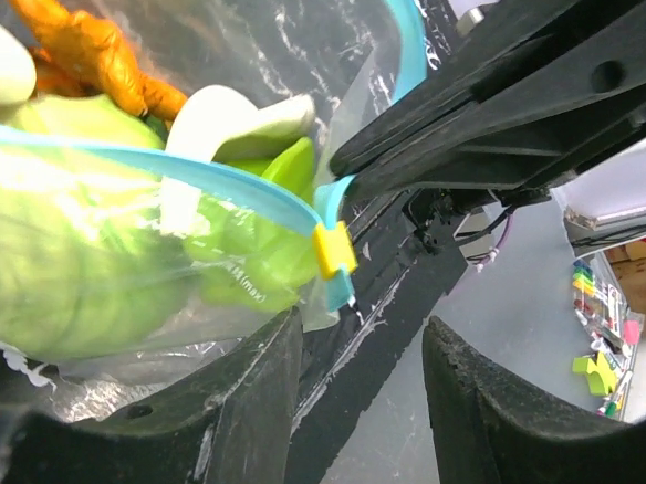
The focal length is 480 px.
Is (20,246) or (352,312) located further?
(352,312)

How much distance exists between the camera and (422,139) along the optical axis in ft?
0.463

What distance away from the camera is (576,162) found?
16.3 cm

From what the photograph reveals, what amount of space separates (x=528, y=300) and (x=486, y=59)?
23.42 inches

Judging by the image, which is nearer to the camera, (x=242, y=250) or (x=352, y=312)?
(x=242, y=250)

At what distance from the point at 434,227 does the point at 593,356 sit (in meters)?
0.419

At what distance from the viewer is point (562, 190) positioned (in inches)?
31.20

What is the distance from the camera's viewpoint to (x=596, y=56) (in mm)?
123

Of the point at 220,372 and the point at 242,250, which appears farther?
the point at 242,250

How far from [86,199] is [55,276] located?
29mm

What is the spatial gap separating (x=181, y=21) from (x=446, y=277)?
1.213 feet

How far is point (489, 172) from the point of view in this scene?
0.173 meters

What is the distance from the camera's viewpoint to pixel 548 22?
0.128 meters

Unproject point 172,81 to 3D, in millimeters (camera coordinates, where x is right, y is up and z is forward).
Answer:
(-117, 126, 387)

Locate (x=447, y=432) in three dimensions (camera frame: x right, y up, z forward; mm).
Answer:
(21, -32, 78)

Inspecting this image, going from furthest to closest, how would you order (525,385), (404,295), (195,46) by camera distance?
1. (404,295)
2. (195,46)
3. (525,385)

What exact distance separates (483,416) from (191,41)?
412 millimetres

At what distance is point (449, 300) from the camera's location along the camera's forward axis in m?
0.545

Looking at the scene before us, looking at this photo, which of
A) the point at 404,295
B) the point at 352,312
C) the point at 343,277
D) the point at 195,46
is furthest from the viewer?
the point at 404,295

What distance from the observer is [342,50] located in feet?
1.708

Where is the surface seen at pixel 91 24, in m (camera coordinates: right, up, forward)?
(-0.089, 0.084, 0.194)

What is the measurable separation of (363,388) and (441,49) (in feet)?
1.548

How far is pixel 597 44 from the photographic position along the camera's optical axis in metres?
0.122
